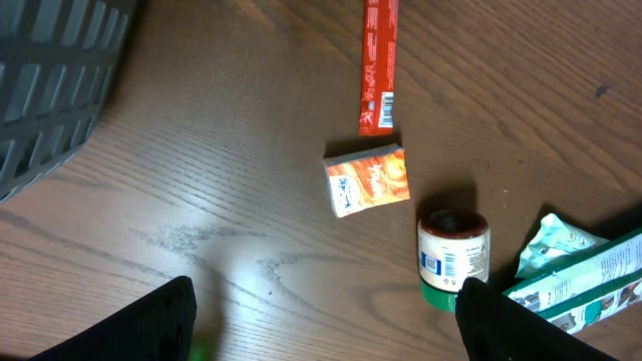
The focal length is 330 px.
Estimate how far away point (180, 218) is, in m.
0.308
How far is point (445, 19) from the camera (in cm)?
29.8
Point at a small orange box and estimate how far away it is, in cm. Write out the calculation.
Location: (366, 174)
Edge pixels: (330, 188), (405, 172)
Size in pixels = √((405 − 330)² + (188 − 172)²) = 77 px
Actual size ≈ 7.0 cm
Depth = focal length × actual size ÷ size in pixels = 330 × 7.0 ÷ 77 = 30.0 cm
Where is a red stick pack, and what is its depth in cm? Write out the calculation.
Location: (373, 36)
Edge pixels: (363, 66), (395, 68)
Size in pixels = √((395 − 363)² + (68 − 66)²) = 32 px
Actual size ≈ 2.9 cm
Depth = focal length × actual size ÷ size in pixels = 330 × 2.9 ÷ 32 = 29.9 cm
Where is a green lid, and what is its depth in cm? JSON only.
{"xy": [439, 299], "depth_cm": 32.1}
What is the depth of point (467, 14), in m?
0.300
